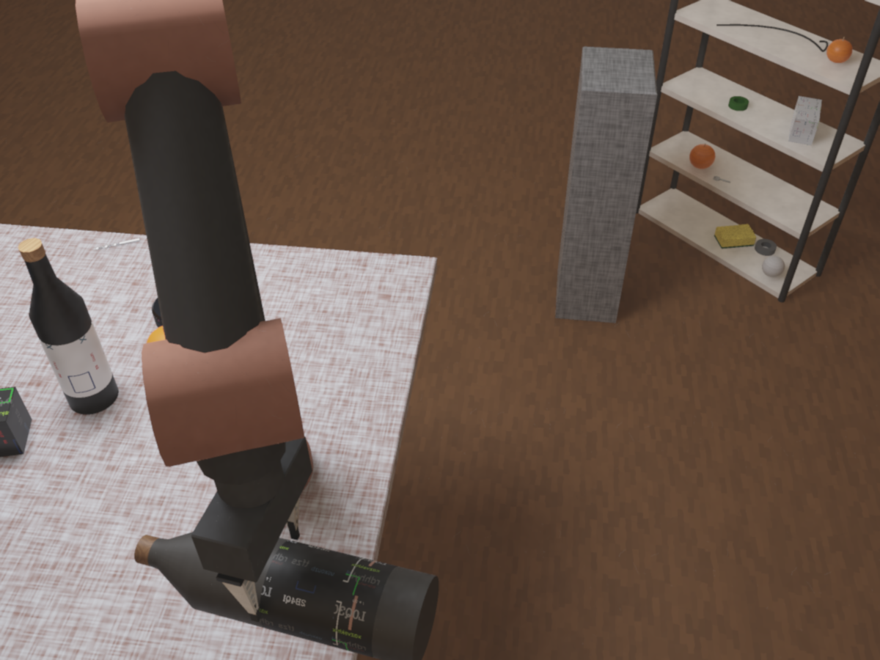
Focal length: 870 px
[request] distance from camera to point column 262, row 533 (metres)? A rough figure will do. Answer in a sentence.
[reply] Along the camera's viewing axis, point column 262, row 533 is 0.7 m out.
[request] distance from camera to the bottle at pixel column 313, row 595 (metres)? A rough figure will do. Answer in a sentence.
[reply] Along the camera's viewing axis, the bottle at pixel column 313, row 595 is 0.8 m out.
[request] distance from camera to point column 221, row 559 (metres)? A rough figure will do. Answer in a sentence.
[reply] Along the camera's viewing axis, point column 221, row 559 is 0.7 m out.
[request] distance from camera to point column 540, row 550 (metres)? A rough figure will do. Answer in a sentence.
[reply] Along the camera's viewing axis, point column 540, row 550 is 2.0 m out.
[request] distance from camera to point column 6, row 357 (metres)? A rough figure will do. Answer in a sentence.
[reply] Along the camera's viewing axis, point column 6, row 357 is 1.4 m out.
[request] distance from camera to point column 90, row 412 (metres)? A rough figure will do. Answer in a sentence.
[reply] Along the camera's viewing axis, point column 90, row 412 is 1.3 m out.
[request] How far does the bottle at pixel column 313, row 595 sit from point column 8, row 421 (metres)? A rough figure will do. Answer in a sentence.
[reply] A straight line from point column 8, row 421 to the bottle at pixel column 313, row 595 would be 0.7 m long.
